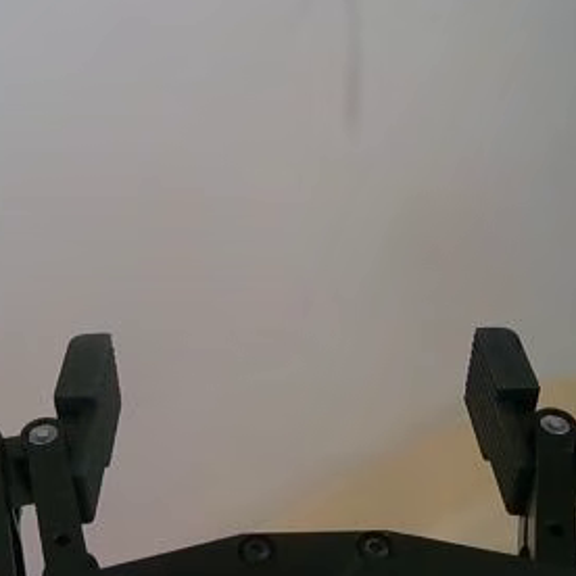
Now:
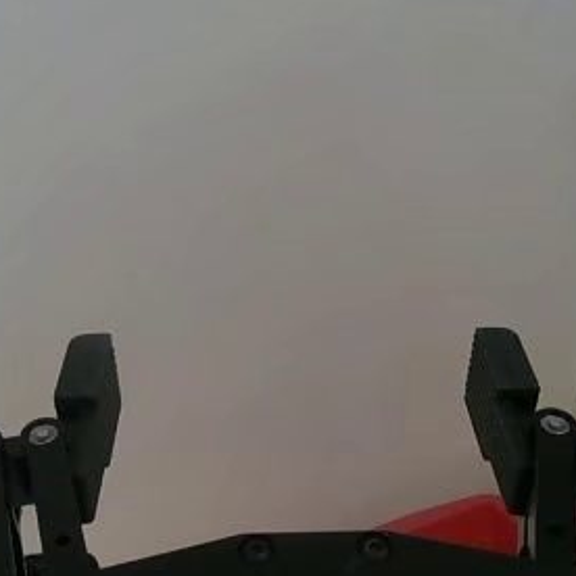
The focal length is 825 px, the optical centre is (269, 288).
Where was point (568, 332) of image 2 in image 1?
[338, 392]
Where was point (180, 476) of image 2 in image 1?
out of view
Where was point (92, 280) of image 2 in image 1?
out of view
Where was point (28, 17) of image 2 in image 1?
out of view
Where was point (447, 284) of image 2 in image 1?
[207, 351]
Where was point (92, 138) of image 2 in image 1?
out of view
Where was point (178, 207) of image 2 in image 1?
out of view
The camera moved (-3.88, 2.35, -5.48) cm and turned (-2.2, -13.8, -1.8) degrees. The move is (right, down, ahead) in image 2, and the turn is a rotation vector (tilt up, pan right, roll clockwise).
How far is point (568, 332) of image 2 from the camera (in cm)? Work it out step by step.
Match in image 1: (338, 392)
Lens distortion: small
Corrected for the turn = (338, 392) rotated by (2.2, 13.8, 1.8) degrees = (543, 370)
Parallax in y = 370 − 332 = 38 px
Pixels from centre = 370 − 288 = 82 px
Depth = (focal length × move down − pixels from centre × move ahead) ÷ parallax = (825 × 2.35 − 82 × (-5.48)) ÷ 38 = (1938.75 − (-449.36)) ÷ 38 = 2388.11 ÷ 38 = 62.8 cm
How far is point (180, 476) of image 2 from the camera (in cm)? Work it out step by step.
Match in image 1: out of view, so can't triangulate
Depth ≈ 53.0 cm
